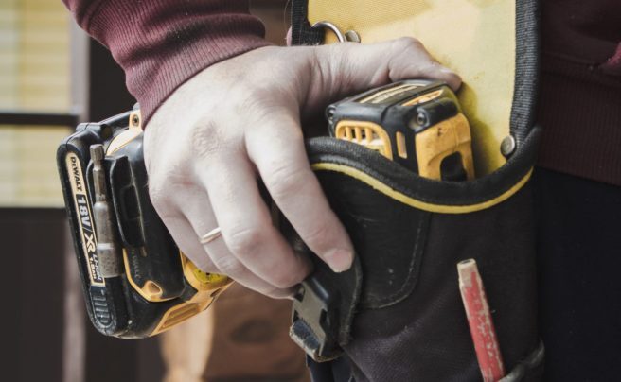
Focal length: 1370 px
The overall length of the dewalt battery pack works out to 11.4 cm.
